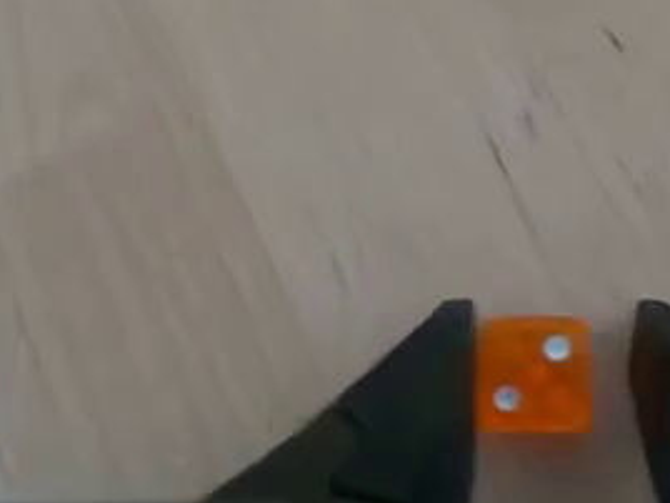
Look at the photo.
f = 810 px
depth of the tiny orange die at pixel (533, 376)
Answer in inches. 3.7 inches from the camera.
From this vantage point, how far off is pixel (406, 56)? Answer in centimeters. The camera is 11.2 centimeters from pixel (406, 56).
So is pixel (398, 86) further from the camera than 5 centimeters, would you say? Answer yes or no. yes
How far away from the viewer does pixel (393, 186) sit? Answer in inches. Pixel (393, 186) sits about 4.3 inches away.
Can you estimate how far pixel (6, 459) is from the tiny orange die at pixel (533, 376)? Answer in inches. Approximately 2.8 inches.
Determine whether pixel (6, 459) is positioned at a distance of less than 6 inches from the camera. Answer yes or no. yes
